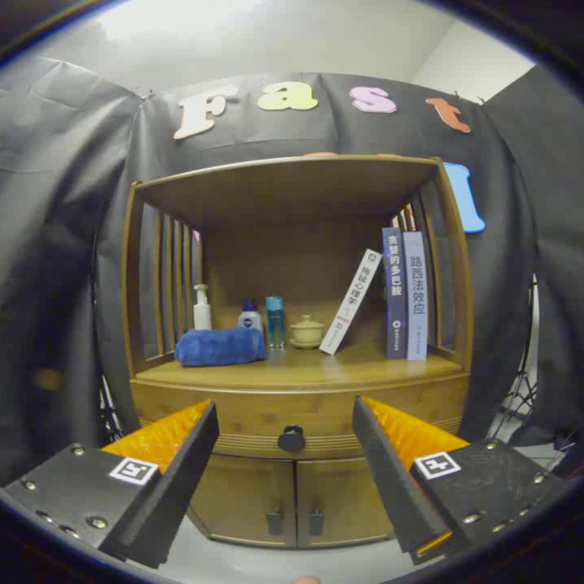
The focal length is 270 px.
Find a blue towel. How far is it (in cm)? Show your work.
Location: (234, 345)
Edge pixels: (175, 349), (264, 343)
Apparent size = √((264 - 175)² + (349 - 343)²) = 89 px
Actual size ≈ 16.6 cm
Depth = focal length · actual size / apparent size = 270 · 16.6 / 89 = 50.4 cm
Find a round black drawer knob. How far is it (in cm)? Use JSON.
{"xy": [292, 440], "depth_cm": 29.4}
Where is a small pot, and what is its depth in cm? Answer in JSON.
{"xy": [307, 329], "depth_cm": 59.1}
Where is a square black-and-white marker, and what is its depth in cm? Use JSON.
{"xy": [436, 465], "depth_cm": 6.1}
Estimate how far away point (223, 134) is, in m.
0.792
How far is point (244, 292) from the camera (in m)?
0.722
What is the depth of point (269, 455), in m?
0.331
